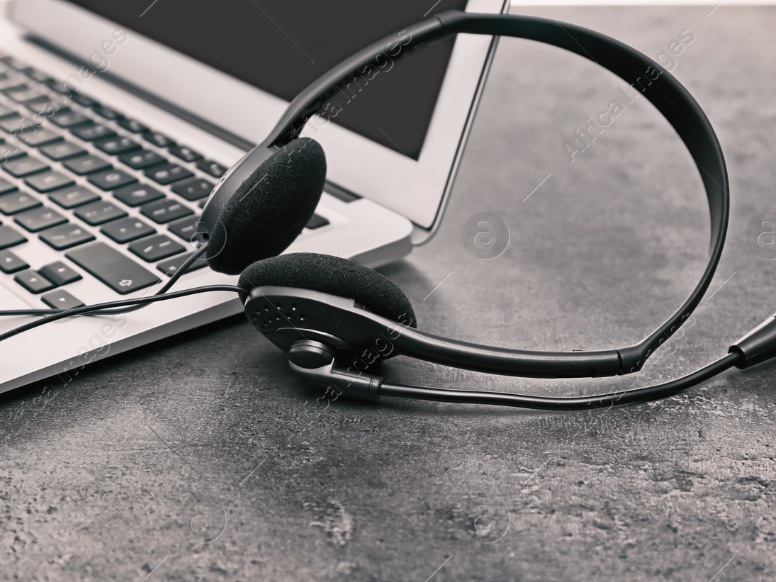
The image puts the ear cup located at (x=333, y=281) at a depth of forty-six centimetres.
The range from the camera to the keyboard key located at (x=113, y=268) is fifty centimetres.
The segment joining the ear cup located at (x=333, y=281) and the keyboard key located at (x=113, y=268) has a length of nine centimetres.
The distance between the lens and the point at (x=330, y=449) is forty-six centimetres.
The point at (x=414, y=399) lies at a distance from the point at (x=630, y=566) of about ten centimetres.
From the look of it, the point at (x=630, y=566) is forty-two centimetres from the camera.
